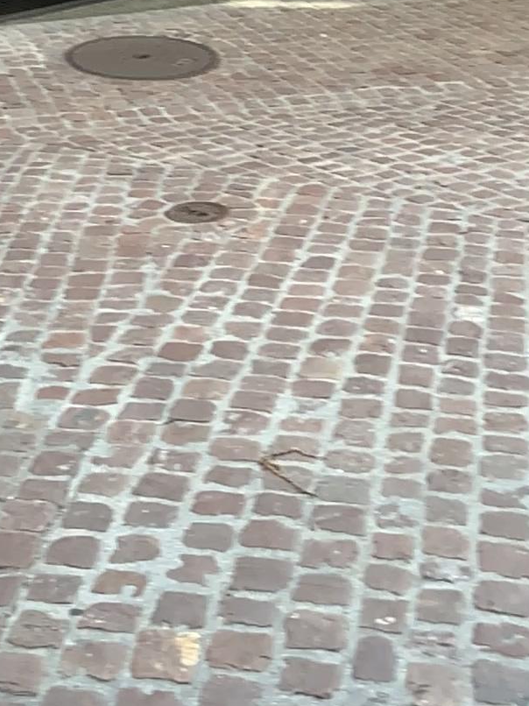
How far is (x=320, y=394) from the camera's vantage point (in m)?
3.06

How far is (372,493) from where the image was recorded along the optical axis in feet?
8.81

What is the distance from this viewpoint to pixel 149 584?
242cm

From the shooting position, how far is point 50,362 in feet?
10.4

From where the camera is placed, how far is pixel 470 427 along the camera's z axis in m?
2.93

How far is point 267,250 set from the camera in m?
3.88

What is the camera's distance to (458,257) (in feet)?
12.6

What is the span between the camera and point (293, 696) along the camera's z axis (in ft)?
7.13

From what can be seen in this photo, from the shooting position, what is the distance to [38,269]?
3.71 meters
